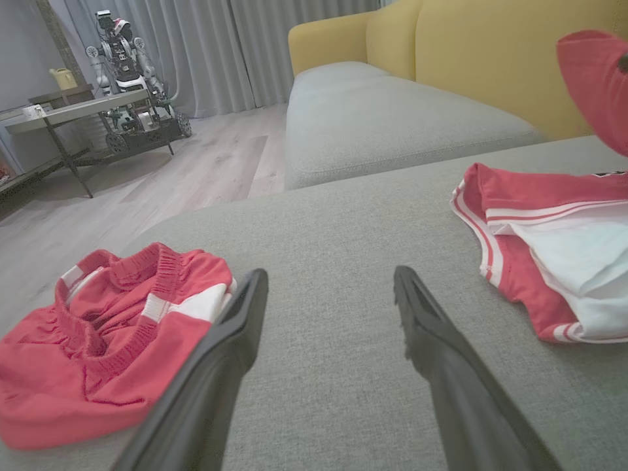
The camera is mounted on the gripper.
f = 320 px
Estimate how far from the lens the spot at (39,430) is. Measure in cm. 19.0 centimetres
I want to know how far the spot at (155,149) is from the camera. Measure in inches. 105.2 inches
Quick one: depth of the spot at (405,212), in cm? 34.0 centimetres
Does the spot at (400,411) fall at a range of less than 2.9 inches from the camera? No
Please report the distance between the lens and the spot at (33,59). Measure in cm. 258.4 centimetres
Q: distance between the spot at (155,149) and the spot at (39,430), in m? 2.841 metres
